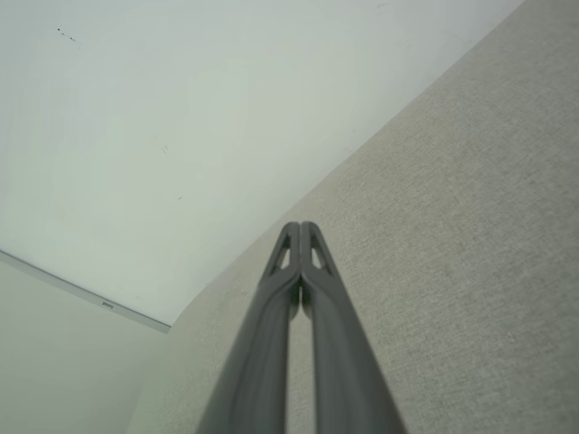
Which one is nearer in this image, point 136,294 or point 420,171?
point 420,171

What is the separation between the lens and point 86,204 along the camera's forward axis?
0.809 m

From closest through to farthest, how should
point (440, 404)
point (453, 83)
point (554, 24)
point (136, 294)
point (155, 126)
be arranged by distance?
1. point (440, 404)
2. point (554, 24)
3. point (453, 83)
4. point (155, 126)
5. point (136, 294)

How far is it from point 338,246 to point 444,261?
127 mm

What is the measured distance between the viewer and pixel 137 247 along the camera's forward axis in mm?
898

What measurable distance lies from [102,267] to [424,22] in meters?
1.102

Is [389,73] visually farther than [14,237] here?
No

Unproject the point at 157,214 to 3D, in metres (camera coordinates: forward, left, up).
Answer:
(0.805, 0.358, 0.009)

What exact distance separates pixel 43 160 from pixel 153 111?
1.155ft

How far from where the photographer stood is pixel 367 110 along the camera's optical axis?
578mm

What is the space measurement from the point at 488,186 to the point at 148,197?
76.2 centimetres

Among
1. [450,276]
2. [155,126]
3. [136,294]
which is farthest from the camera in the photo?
[136,294]

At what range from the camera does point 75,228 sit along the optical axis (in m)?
0.872

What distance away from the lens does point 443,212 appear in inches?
9.14

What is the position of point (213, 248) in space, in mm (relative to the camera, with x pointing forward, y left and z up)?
(861, 220, -89)

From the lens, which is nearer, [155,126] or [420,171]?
[420,171]

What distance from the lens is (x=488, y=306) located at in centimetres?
17.0

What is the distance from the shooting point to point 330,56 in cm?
52.9

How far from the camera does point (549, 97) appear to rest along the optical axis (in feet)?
0.700

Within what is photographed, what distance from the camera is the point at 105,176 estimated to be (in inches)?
29.34

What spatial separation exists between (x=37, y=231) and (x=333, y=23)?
989mm

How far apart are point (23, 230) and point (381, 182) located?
1047mm

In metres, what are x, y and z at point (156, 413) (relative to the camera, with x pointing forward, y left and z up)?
(0.479, 0.218, -0.321)
